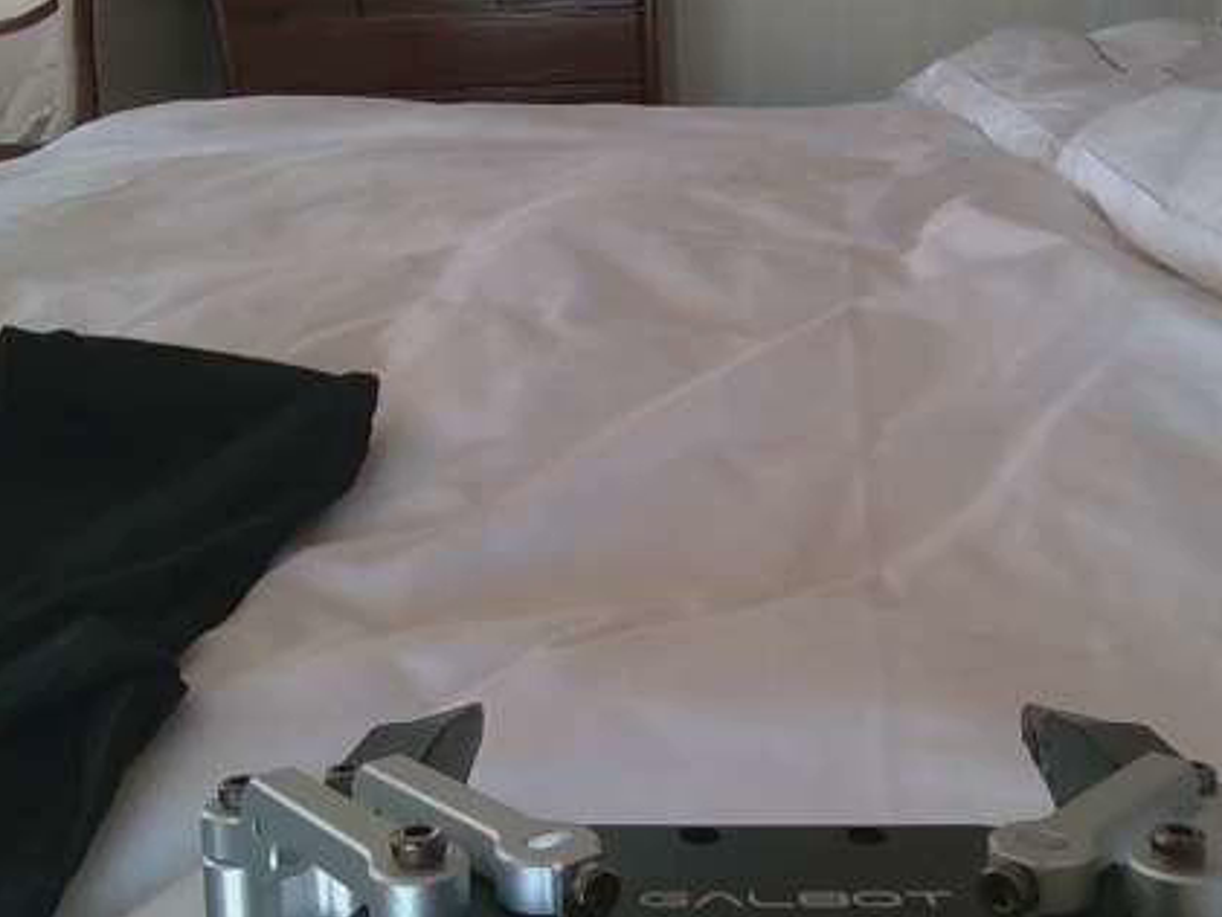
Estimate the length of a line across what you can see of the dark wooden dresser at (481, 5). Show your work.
True size ≈ 113.3 cm
Endpoints: (213, 5), (657, 5)
Apparent size = 657 - 213 = 444 px
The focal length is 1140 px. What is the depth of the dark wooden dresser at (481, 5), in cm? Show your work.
Depth = focal length × true size / apparent size = 1140 × 113.3 / 444 = 290.9 cm
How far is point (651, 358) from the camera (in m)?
0.579
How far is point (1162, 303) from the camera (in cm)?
54.0
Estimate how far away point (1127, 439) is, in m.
0.458
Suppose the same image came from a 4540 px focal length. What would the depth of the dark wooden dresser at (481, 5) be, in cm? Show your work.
Depth = focal length × true size / apparent size = 4540 × 113.3 / 444 = 1158.5 cm
